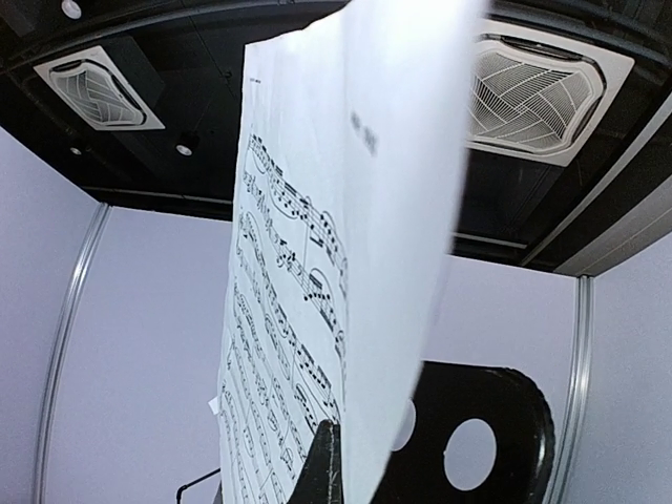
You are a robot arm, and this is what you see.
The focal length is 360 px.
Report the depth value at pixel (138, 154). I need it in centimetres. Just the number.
335

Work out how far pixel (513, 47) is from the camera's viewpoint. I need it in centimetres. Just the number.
127

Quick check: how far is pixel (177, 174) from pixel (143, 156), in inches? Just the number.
18

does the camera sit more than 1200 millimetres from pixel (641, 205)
yes

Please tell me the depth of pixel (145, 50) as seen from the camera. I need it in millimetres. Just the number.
2182

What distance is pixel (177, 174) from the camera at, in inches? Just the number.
145

